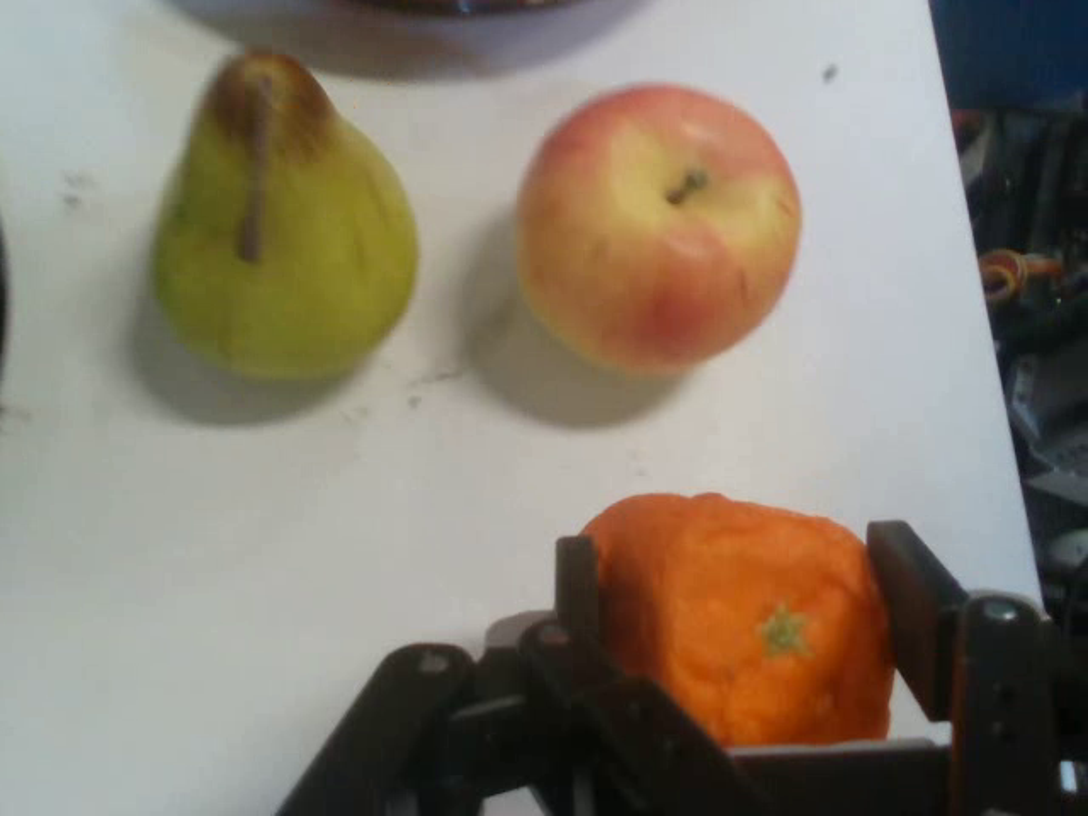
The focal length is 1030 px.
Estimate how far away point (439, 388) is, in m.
0.32
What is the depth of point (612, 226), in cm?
26.4
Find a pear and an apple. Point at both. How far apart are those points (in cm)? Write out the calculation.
Pear: pixel (279, 223), depth: about 24.9 cm
Apple: pixel (657, 226), depth: about 26.3 cm
Offset across the image: about 9.3 cm
Depth offset = 26.3 - 24.9 = 1.4 cm
Distance = sqrt(offset across the image^2 + depth offset^2) = sqrt(9.3^2 + 1.4^2) = 9.4 cm
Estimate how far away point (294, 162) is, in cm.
24.5
